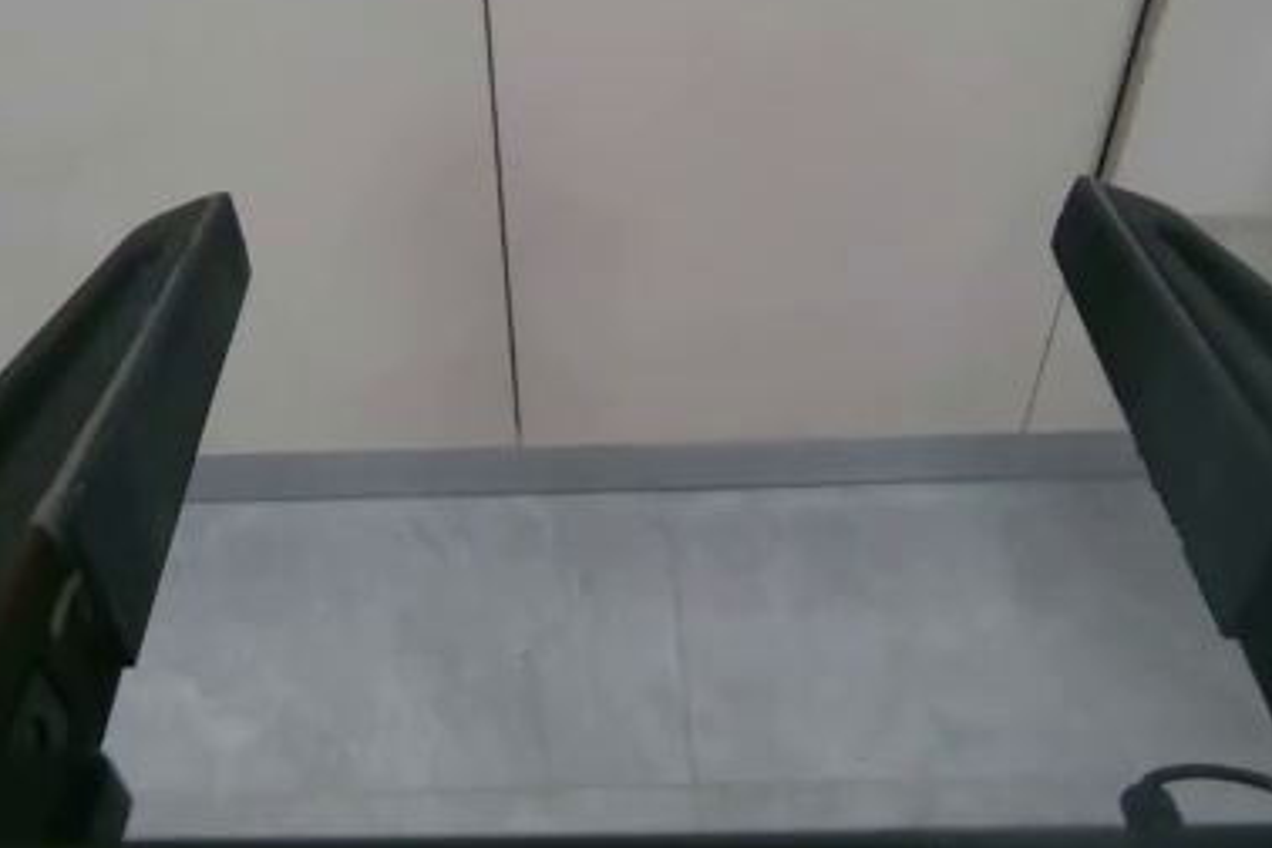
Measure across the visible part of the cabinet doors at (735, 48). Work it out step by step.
True size ≈ 39.4 cm
Edges: (496, 48), (1118, 48)
Size in the image = 1118 - 496 = 622 px
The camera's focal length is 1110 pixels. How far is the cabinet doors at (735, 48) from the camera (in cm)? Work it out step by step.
Depth = focal length · true size / size in the image = 1110 · 39.4 / 622 = 70.3 cm
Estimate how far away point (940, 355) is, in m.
0.85
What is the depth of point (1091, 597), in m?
0.92
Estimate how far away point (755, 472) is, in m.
1.00
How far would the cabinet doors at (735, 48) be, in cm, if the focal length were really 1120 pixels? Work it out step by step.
Depth = focal length · true size / size in the image = 1120 · 39.4 / 622 = 70.9 cm
